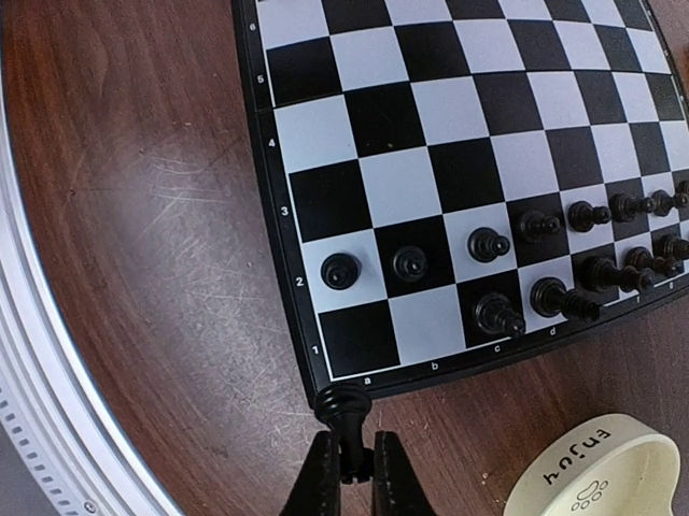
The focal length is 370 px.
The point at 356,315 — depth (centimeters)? Looks like 15.9cm.
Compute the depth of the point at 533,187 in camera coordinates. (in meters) Roughly 0.157m.
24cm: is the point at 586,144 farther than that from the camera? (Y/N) N
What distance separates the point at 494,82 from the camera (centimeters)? Roughly 15.5cm from the viewpoint.
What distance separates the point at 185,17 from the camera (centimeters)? Depth: 16.8cm.
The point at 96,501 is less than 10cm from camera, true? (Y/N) N
